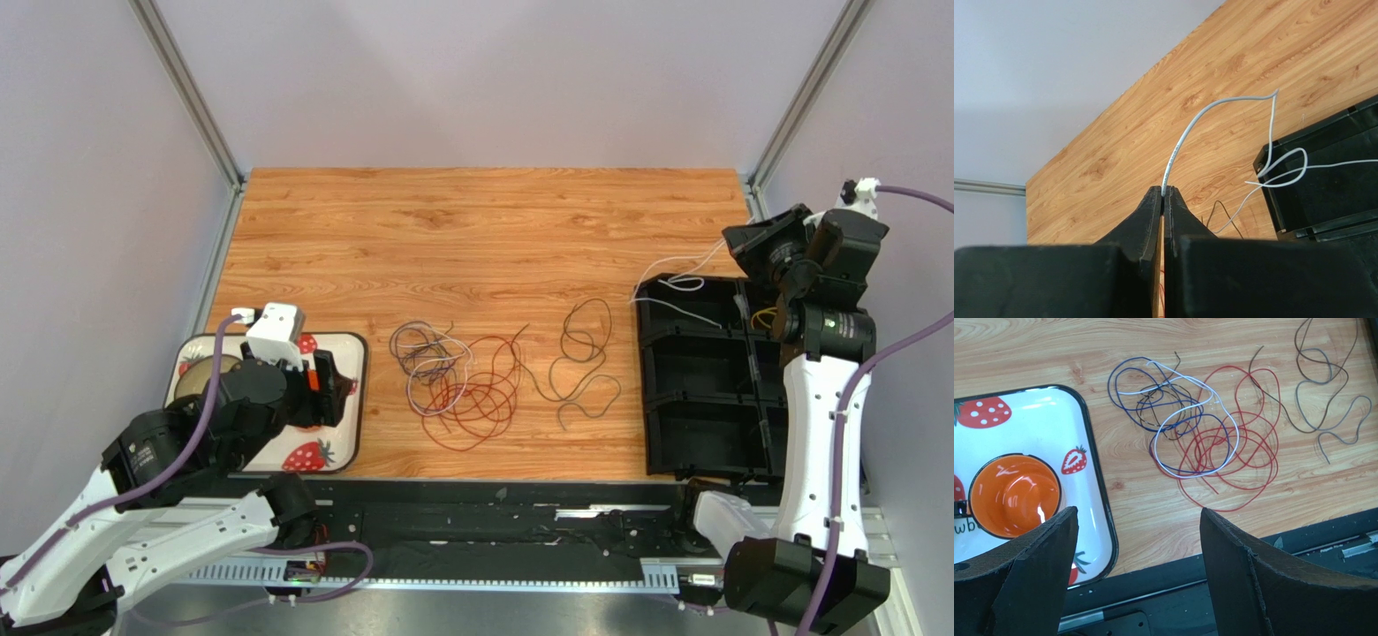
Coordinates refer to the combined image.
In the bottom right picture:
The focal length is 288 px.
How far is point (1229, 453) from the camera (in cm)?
42.5
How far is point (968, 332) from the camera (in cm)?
39.6
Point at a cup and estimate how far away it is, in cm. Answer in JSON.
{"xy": [1012, 495], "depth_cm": 35.0}
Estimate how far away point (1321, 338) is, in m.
0.487
